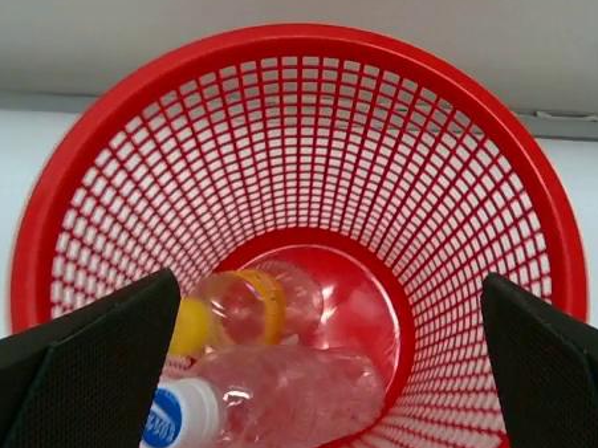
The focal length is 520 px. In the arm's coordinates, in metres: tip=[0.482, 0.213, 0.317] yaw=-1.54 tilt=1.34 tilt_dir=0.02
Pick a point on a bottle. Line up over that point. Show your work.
Bottle: pixel (289, 416)
Where the gripper would land: (318, 382)
Offset right in the image ≈ -0.015 m
Offset up in the image ≈ -0.022 m
Image right, in the arm's axes = (cos(yaw), sin(yaw)) = (cos(-1.54), sin(-1.54)) = (0.031, -1.000)
Image up, in the arm's axes = (-sin(yaw), cos(yaw)) = (1.000, 0.031)
Move = offset right × image right + offset up × image up = -0.015 × (0.031, -1.000) + (-0.022) × (1.000, 0.031) = (-0.022, 0.014) m
Goal = tip + move = (0.482, 0.213) + (-0.022, 0.014) = (0.460, 0.227) m
Distance to move = √((-0.022)² + 0.014²) = 0.026 m
Already lined up (within 0.02 m)? 0.026 ≥ 0.02, so no
